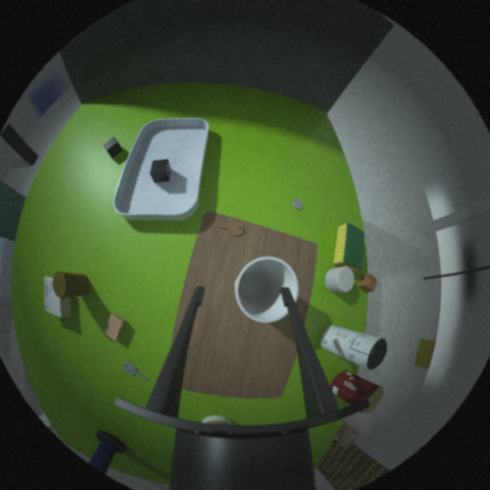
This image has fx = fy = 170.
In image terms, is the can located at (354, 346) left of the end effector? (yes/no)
No.
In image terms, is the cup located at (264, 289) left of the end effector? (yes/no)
No.
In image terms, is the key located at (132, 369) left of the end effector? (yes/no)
Yes.
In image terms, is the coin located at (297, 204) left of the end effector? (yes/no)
No.
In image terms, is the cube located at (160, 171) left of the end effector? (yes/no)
Yes.
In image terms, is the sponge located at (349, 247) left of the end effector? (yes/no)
No.
